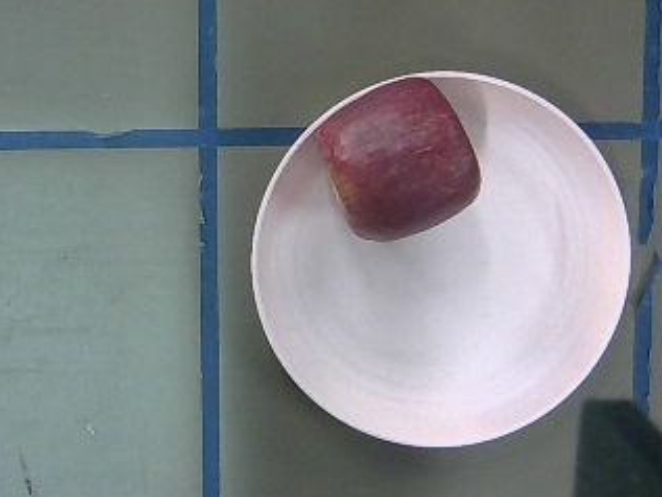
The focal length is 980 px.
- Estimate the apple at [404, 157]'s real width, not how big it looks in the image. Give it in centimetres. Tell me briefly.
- In reality, the apple at [404, 157] is 6.6 cm wide.
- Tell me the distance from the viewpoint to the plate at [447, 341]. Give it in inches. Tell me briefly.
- The plate at [447, 341] is at a depth of 21.0 in.
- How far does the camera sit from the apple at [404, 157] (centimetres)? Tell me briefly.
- The range from the camera to the apple at [404, 157] is 45.1 cm.
